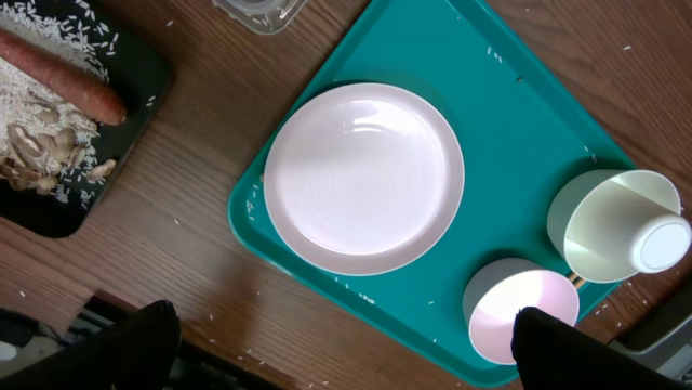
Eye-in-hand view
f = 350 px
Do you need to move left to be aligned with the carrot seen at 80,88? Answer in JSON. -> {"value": true}
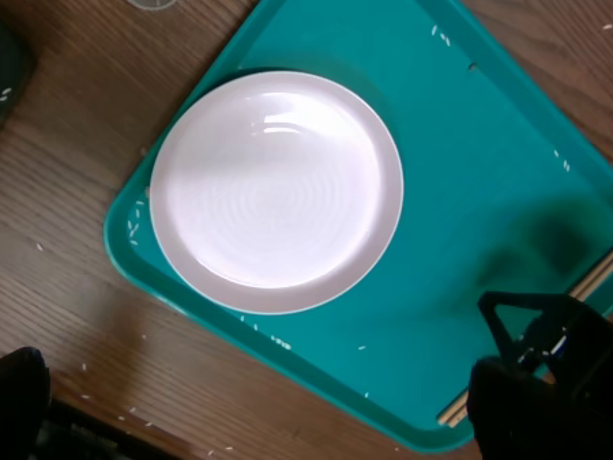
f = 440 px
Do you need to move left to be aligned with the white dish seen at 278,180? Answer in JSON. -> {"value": false}
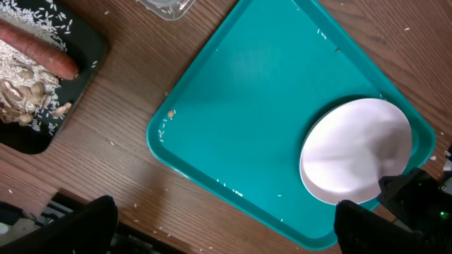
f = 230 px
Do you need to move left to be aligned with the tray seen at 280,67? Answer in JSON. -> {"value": false}
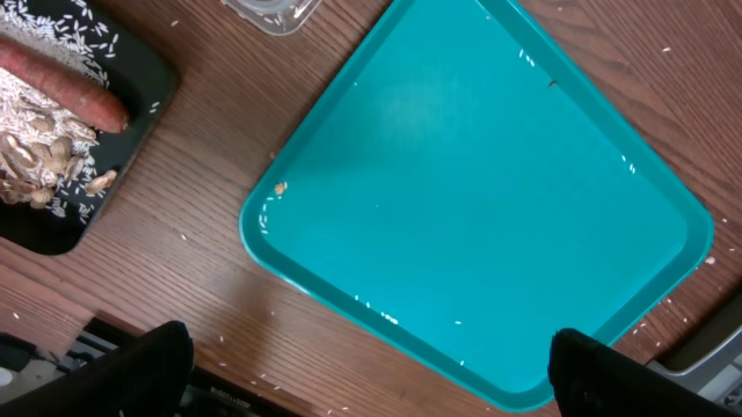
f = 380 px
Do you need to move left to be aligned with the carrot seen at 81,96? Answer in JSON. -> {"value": true}
